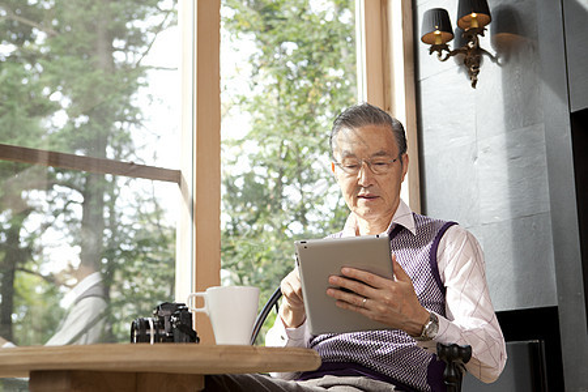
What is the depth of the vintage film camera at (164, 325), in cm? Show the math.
Endpoints: (130, 337), (199, 337)
Physical span ≈ 12.1 cm
Apparent span = 199 − 130 = 69 px
Focal length ≈ 770 px
Depth = focal length × physical span ÷ apparent span = 770 × 12.1 ÷ 69 = 135.0 cm
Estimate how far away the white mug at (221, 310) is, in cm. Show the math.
Endpoints: (186, 304), (258, 304)
Physical span ≈ 12.8 cm
Apparent span = 258 − 186 = 72 px
Depth = focal length × physical span ÷ apparent span = 770 × 12.8 ÷ 72 = 136.9 cm
